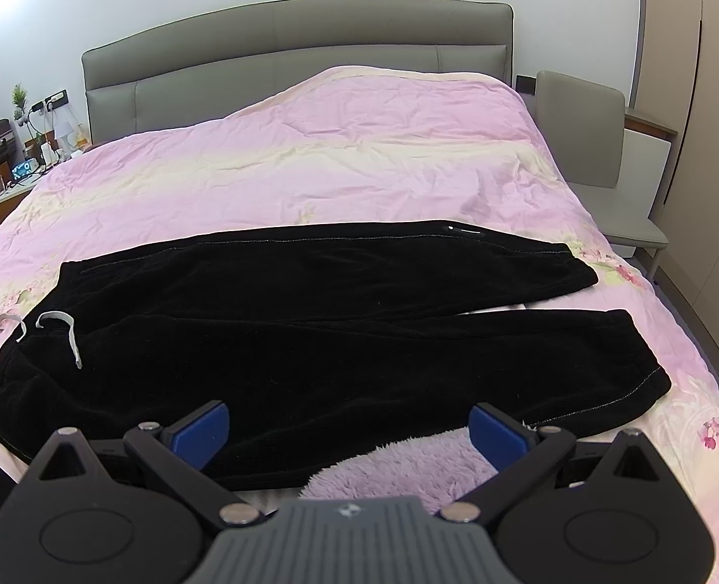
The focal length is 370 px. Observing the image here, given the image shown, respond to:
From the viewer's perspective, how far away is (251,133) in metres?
1.065

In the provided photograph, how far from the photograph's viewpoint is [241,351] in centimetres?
41.4

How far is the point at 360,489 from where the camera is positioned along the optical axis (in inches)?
8.58

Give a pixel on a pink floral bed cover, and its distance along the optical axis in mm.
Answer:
(356,169), 839 mm

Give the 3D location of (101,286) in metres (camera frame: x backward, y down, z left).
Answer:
(-0.535, -0.016, 0.442)

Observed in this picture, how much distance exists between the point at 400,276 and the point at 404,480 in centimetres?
34.3

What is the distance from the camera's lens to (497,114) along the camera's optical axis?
1.026m

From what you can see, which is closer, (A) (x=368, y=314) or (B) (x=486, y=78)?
(A) (x=368, y=314)

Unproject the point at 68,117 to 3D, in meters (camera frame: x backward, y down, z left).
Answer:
(-1.448, -1.011, 1.592)

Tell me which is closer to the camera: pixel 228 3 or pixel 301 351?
pixel 301 351

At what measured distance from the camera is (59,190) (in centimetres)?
92.9

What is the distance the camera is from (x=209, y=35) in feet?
3.981

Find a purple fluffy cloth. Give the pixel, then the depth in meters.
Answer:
(406, 465), 0.231 meters

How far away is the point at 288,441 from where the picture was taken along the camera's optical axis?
1.058ft

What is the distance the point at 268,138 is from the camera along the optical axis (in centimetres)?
103.1

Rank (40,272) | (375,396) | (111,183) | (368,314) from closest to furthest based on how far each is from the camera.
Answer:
1. (375,396)
2. (368,314)
3. (40,272)
4. (111,183)

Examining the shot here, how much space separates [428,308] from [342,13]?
1.344 m

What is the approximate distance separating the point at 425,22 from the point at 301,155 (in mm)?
894

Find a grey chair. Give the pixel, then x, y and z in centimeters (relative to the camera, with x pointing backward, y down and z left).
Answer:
[601,144], at (-115.4, -58.5, -93.7)

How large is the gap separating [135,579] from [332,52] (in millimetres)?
1576
